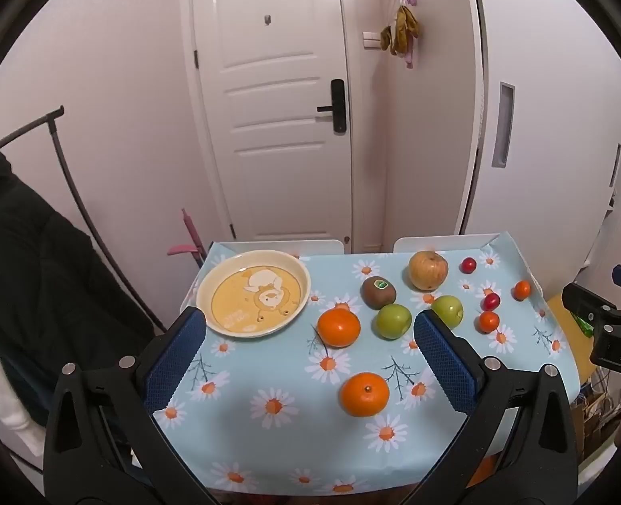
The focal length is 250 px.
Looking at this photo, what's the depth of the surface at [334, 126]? approximately 109.8 centimeters
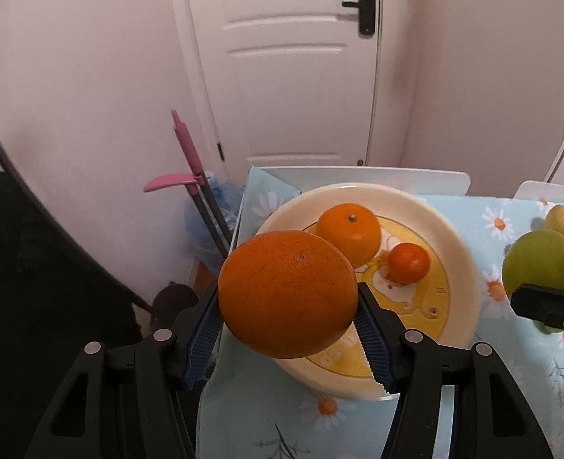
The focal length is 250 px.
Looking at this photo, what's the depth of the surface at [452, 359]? approximately 6.2 centimeters
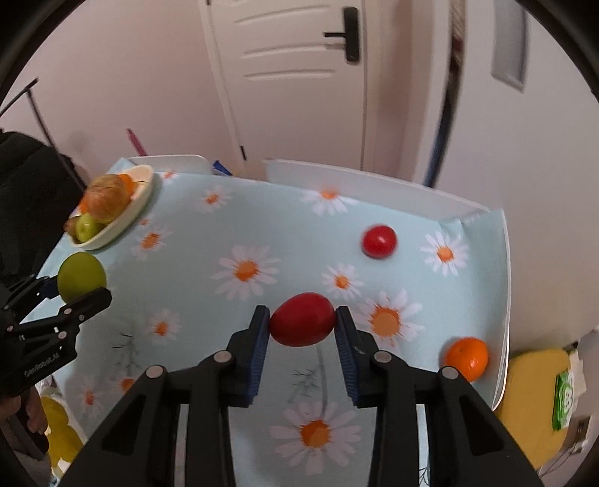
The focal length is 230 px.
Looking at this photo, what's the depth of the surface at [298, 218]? approximately 24.6 centimeters
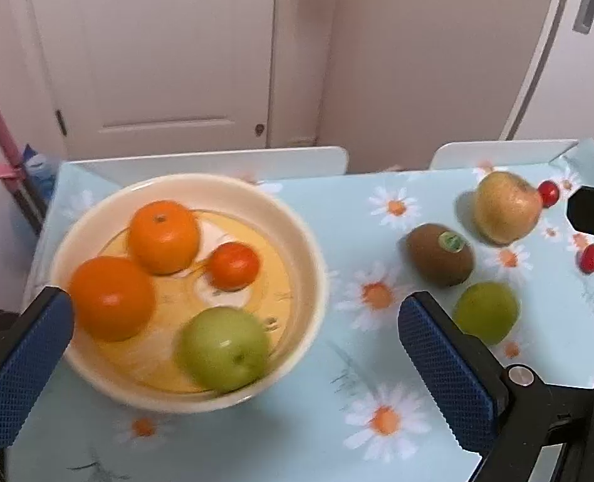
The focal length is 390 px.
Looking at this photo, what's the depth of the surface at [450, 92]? approximately 61.0 centimeters
